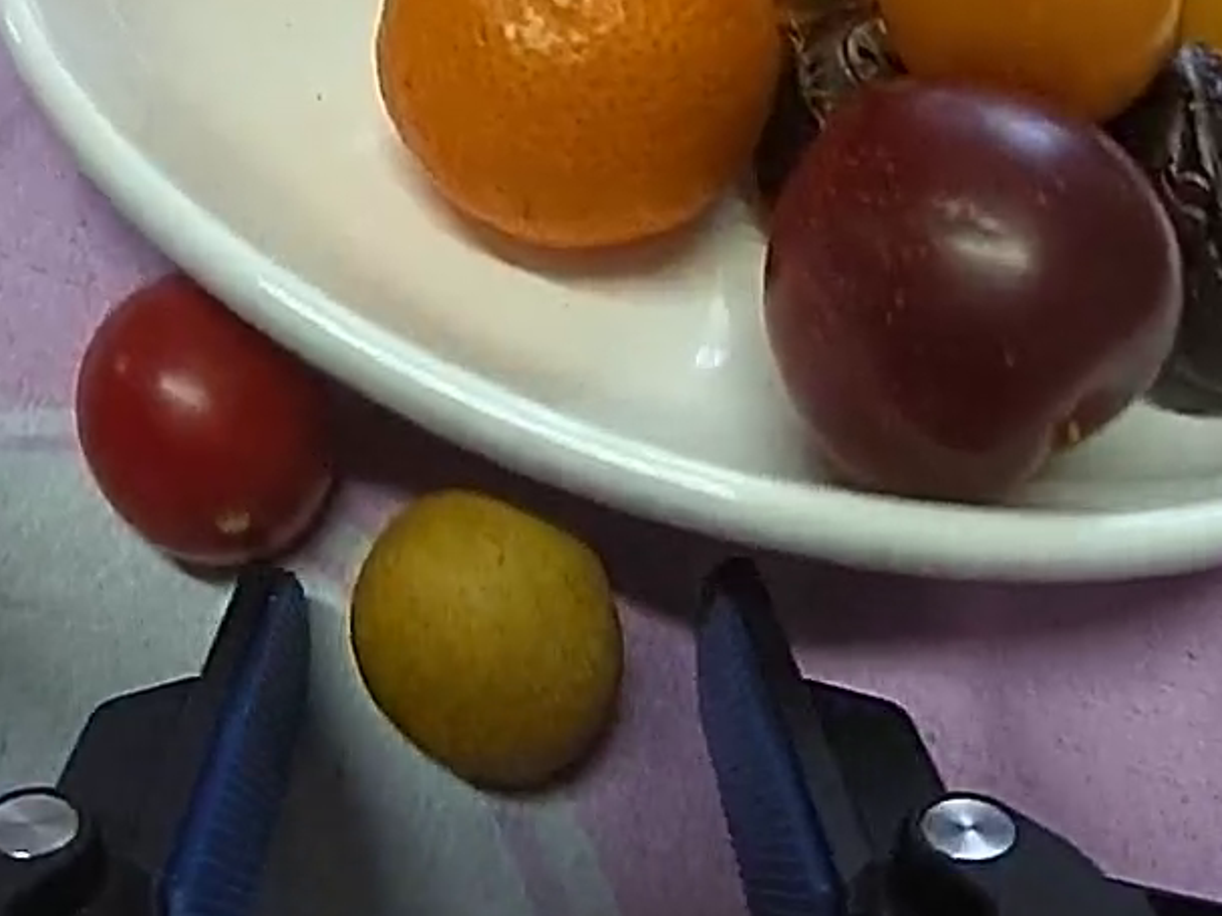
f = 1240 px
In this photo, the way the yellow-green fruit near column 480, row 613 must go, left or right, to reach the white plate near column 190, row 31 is left.
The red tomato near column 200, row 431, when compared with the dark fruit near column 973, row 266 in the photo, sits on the left.
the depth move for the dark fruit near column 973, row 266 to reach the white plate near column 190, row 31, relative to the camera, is farther
